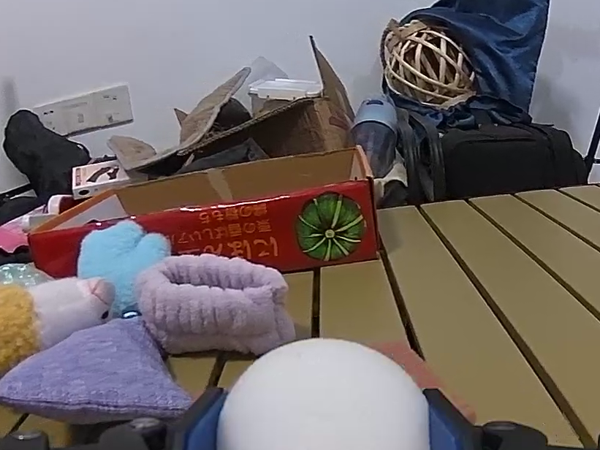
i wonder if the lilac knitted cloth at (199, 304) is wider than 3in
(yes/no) No.
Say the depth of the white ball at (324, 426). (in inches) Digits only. 4.6
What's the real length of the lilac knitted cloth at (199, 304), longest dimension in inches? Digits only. 3.6
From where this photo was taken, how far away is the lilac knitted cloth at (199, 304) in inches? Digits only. 12.3
